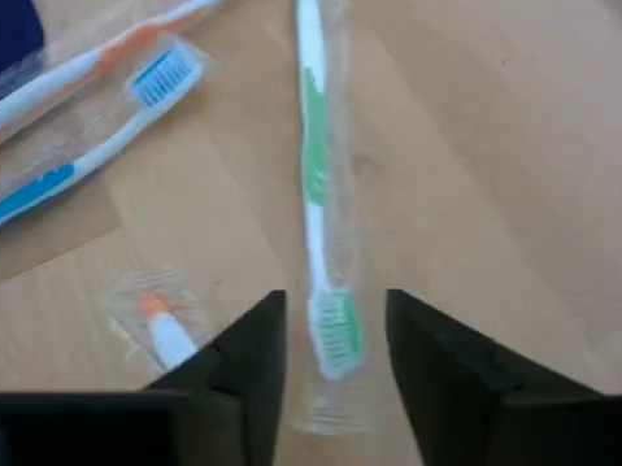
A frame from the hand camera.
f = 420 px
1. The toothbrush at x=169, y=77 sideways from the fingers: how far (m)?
Estimate: 0.061 m left.
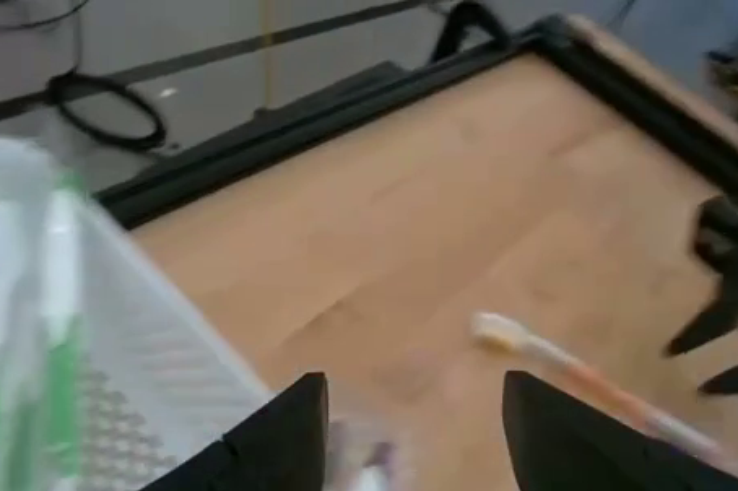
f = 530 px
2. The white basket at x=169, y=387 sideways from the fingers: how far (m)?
Estimate: 0.099 m left.
